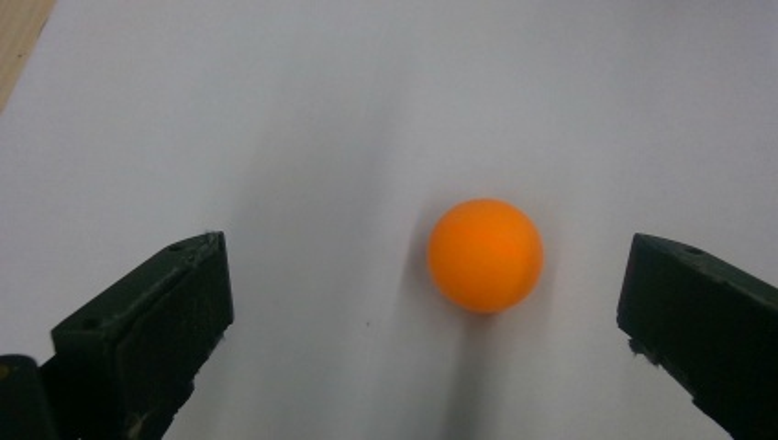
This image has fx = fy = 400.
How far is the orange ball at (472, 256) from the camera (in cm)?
13.3
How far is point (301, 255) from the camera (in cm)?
18.0
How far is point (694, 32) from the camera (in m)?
0.174
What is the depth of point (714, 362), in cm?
6.6
